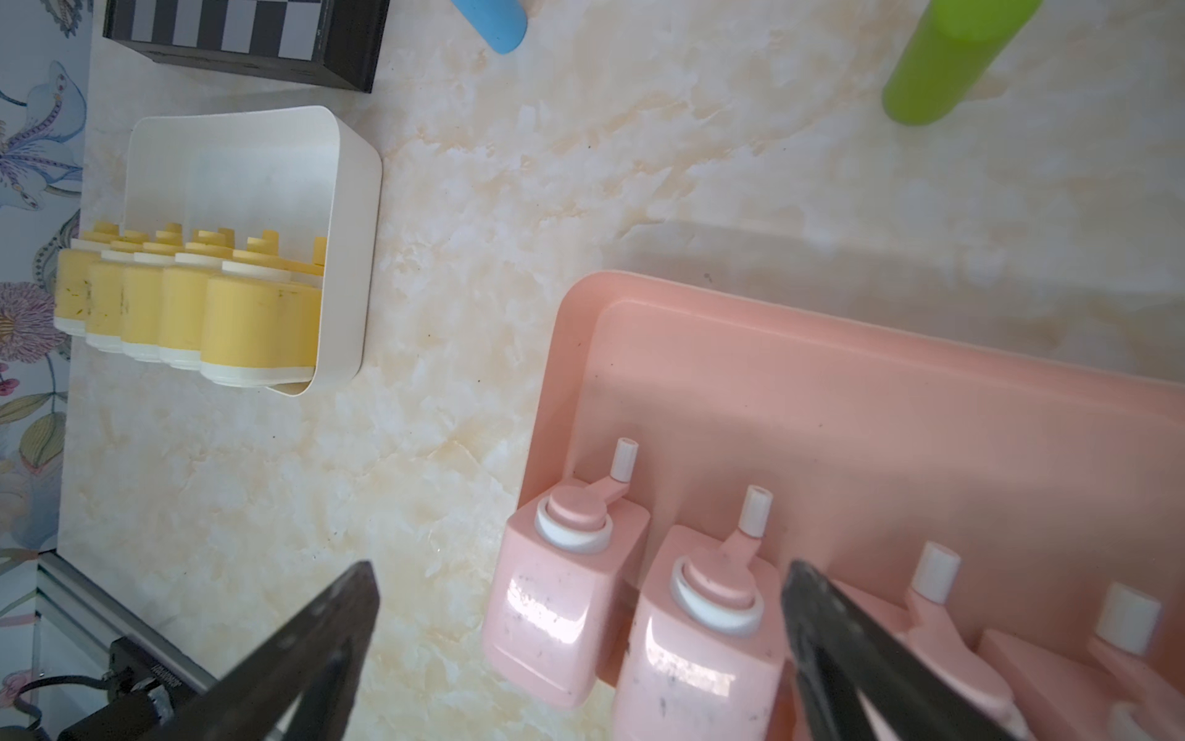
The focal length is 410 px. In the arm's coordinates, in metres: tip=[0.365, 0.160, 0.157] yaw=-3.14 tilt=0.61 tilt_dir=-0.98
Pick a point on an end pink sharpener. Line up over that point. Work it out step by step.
End pink sharpener: at (574, 538)
Where the gripper would land: (676, 464)
Gap right in the image: about -0.031 m
Gap up in the image: about -0.018 m
Image right, in the arm's axes = (cos(yaw), sin(yaw)) = (cos(-3.14), sin(-3.14)) = (-1.000, -0.002)
Image up, in the arm's axes = (-sin(yaw), cos(yaw)) = (0.002, -1.000)
Move = gap right * image right + gap up * image up = -0.031 * (-1.000, -0.002) + (-0.018) * (0.002, -1.000) = (0.031, 0.018) m
Goal = tip + move = (0.365, 0.160) + (0.031, 0.018) = (0.396, 0.178) m
Length of the move = sqrt(0.031^2 + 0.018^2) = 0.036 m
Lined up to begin with (within 0.02 m)? 0.036 >= 0.02, so no
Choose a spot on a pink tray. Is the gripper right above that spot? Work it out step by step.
Pink tray: at (907, 438)
Where the gripper would land: (676, 464)
Gap right in the image: about 0.105 m
Gap up in the image: about 0.020 m
Image right, in the arm's axes = (cos(yaw), sin(yaw)) = (cos(-3.14), sin(-3.14)) = (-1.000, -0.002)
Image up, in the arm's axes = (-sin(yaw), cos(yaw)) = (0.002, -1.000)
Move = gap right * image right + gap up * image up = 0.105 * (-1.000, -0.002) + 0.020 * (0.002, -1.000) = (-0.105, -0.020) m
Goal = tip + move = (0.365, 0.160) + (-0.105, -0.020) = (0.260, 0.140) m
Length of the move = sqrt((-0.105)^2 + (-0.020)^2) = 0.107 m
Lined up (within 0.02 m)? 0.107 >= 0.02, so no
